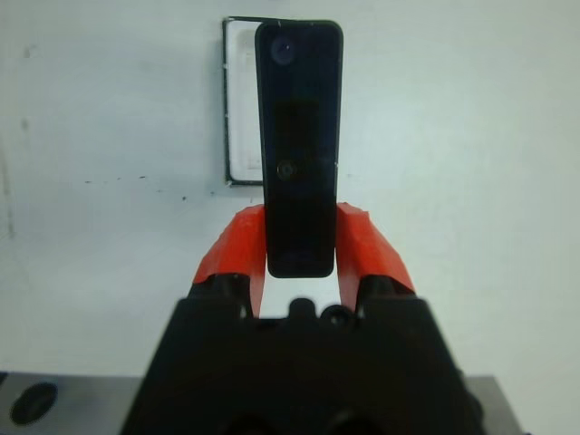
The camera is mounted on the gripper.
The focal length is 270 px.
Q1. depth of the white-floored box at column 239, row 108
A1. ~18.0cm

Q2. Could you work out the distance between point column 183, row 151 and the white-floored box at column 239, row 108?
A2. ~5.1cm

Q3. Find the distance between point column 468, row 163 and point column 401, row 186.
A3. ~6.0cm

